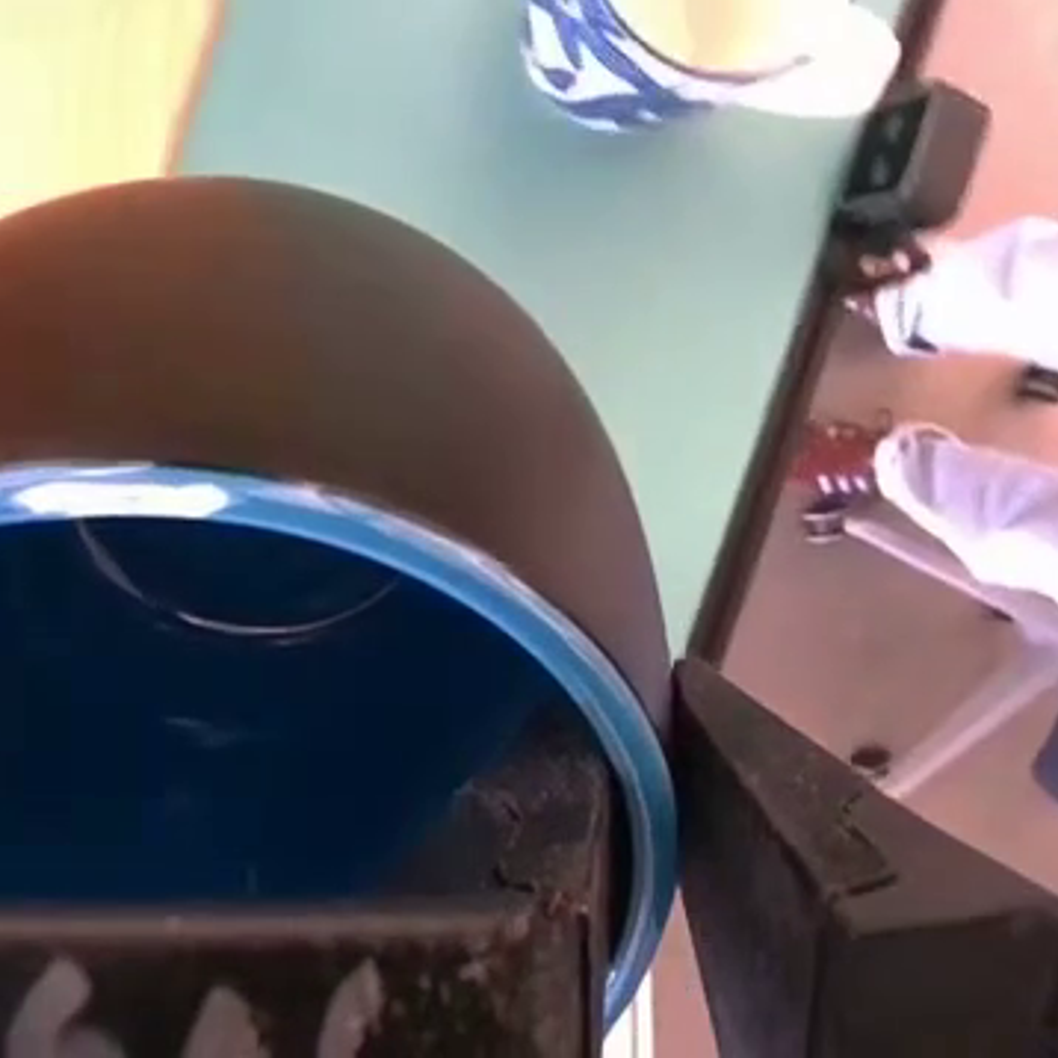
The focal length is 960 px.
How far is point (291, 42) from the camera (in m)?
0.328
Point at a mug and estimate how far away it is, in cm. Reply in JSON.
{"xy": [639, 63], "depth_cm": 26.5}
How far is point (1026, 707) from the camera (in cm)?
146.3
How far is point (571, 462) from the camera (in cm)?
9.3
